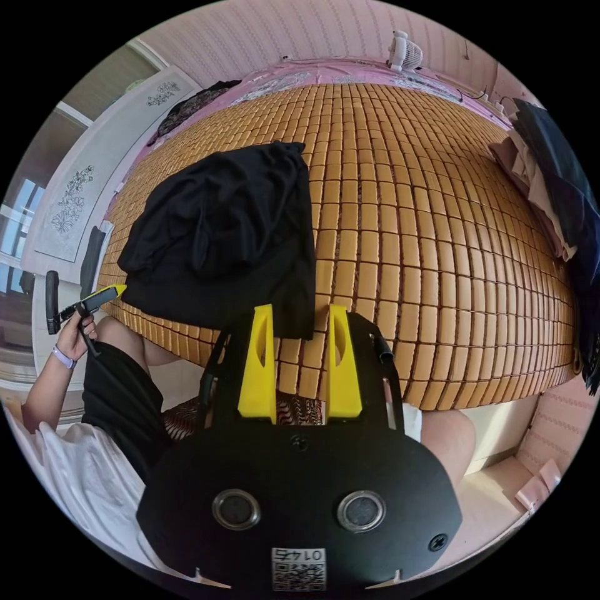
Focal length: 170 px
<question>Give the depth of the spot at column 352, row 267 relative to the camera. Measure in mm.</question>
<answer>165 mm</answer>
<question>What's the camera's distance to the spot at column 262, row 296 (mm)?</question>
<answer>181 mm</answer>
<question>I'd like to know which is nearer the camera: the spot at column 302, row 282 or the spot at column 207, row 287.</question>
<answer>the spot at column 302, row 282</answer>
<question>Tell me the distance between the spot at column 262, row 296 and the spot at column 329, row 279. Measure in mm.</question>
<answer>71 mm</answer>
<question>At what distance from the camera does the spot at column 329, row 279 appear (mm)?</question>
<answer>170 mm</answer>
